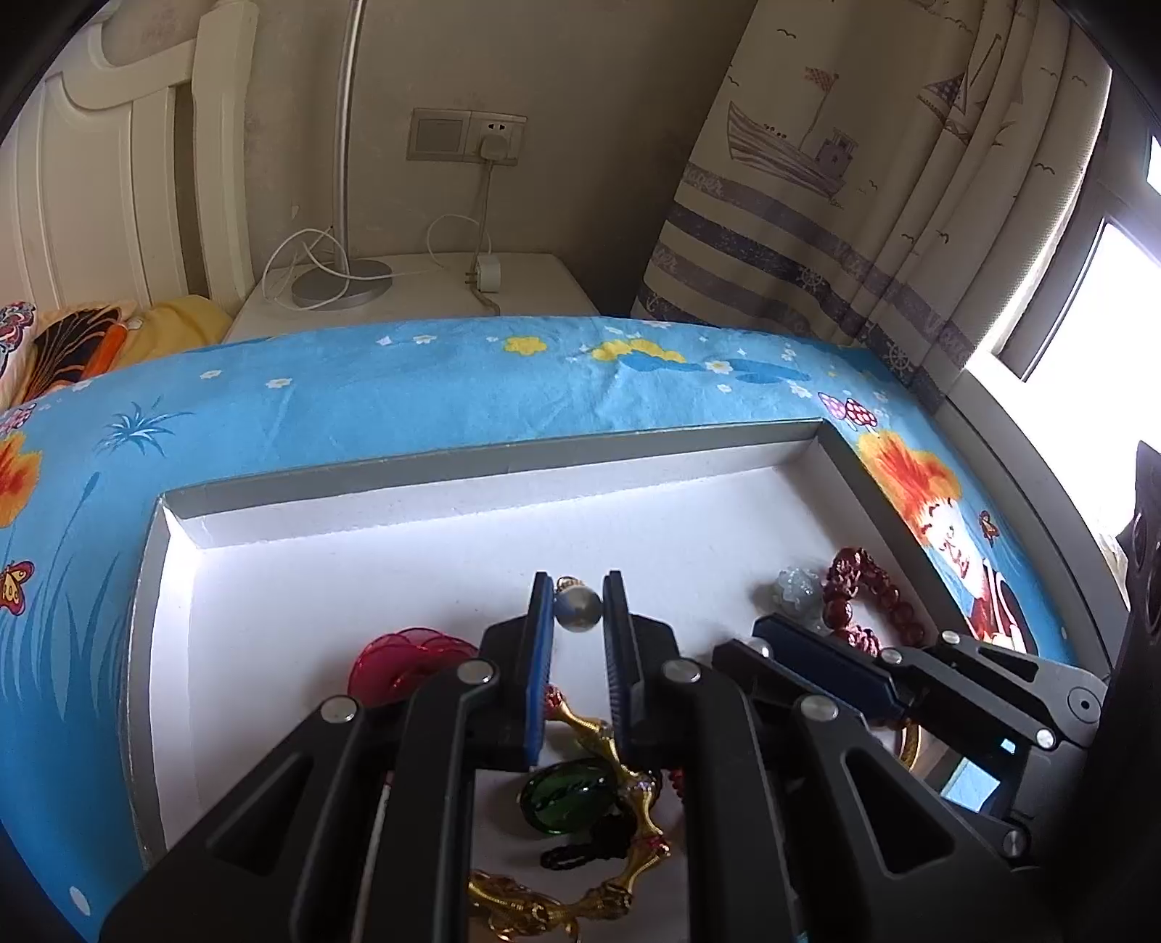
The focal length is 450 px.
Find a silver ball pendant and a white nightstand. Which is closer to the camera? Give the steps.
Silver ball pendant: at (579, 608), depth ≈ 12.4 cm
White nightstand: at (436, 291), depth ≈ 55.7 cm
Comparison: 12.4 < 55.7
Answer: silver ball pendant
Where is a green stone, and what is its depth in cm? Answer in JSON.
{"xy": [570, 795], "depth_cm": 9.4}
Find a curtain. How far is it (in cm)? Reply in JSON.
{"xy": [871, 182], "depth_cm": 35.6}
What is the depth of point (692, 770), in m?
0.060
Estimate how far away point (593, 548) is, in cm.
16.2
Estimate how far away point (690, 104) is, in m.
0.556
